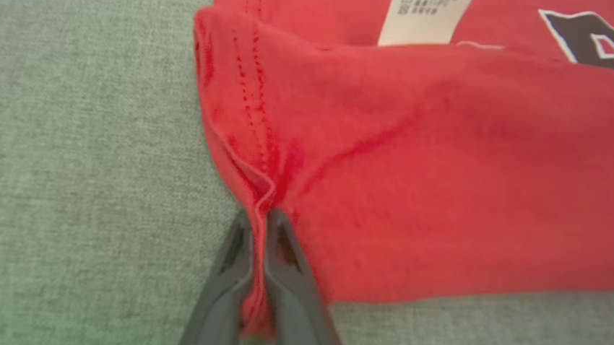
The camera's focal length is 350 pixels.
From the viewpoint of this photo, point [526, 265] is 10.8 cm away.
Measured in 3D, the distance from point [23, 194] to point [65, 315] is 3.5 cm.
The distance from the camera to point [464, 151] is 11.8 cm.
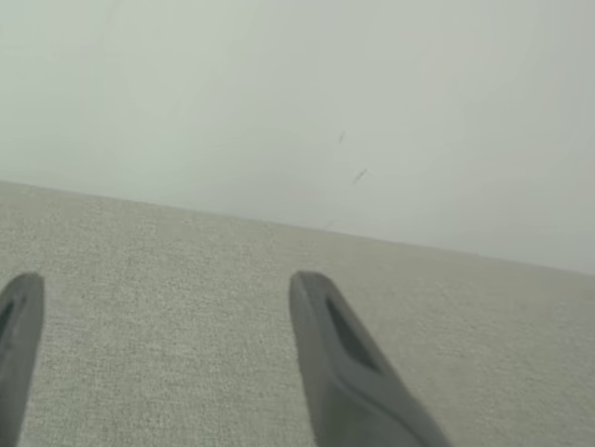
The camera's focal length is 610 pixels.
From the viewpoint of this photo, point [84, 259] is 32.6 cm away.
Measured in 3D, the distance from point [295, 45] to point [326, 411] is 53.7 cm.
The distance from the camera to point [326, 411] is 8.6 cm.
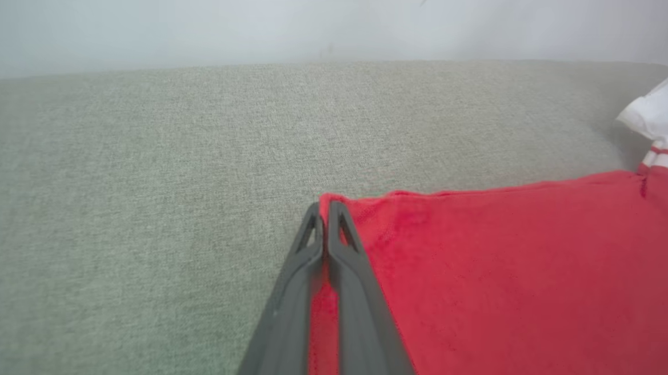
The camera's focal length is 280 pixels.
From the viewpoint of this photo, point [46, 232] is 11.9 cm away.
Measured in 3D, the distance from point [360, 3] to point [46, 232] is 39.0 cm.
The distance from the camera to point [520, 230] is 15.1 cm.
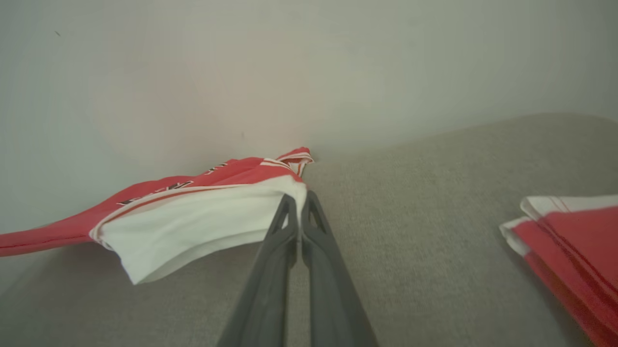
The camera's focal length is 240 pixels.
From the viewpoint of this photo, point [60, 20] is 31.9 cm away.
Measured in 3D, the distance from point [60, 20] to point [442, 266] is 57.0 cm.
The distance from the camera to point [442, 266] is 16.6 cm.
